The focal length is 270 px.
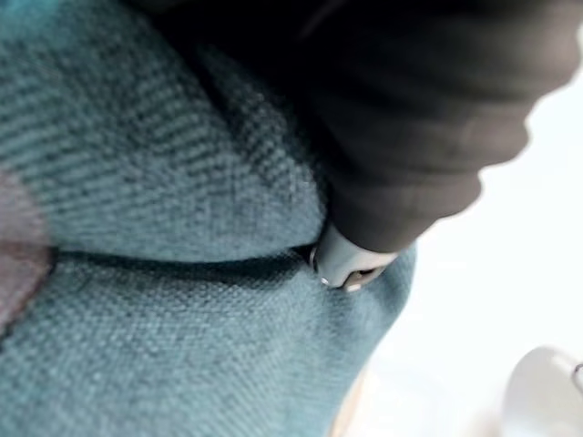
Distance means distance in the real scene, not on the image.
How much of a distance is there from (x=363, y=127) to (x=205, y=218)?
0.041 metres

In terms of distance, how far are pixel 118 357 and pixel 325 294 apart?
0.195 ft

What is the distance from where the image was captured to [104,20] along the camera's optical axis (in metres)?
0.053

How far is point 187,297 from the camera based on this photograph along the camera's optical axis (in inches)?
2.81

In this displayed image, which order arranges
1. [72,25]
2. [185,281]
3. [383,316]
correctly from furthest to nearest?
[383,316]
[185,281]
[72,25]

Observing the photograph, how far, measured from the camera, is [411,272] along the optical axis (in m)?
0.114

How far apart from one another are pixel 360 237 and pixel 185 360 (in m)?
0.055

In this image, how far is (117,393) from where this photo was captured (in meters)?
0.063

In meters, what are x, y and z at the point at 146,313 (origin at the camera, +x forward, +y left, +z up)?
(0.068, 0.038, -0.021)

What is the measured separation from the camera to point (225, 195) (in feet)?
0.211

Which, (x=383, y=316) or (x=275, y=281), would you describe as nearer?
(x=275, y=281)

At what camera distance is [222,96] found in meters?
0.062

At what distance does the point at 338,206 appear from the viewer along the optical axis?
71 mm

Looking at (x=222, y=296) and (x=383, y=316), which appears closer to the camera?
(x=222, y=296)

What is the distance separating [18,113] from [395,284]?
0.116 m

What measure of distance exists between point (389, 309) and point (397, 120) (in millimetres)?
82

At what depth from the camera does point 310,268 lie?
0.086 m

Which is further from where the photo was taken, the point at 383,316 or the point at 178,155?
the point at 383,316

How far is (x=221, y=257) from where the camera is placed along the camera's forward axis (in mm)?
73

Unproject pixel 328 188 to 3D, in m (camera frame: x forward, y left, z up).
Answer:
(0.071, -0.007, 0.010)

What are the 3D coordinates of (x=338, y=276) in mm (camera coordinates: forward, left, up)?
(85, -12, -16)

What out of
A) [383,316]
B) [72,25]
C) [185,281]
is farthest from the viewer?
[383,316]

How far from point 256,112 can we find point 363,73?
0.082ft
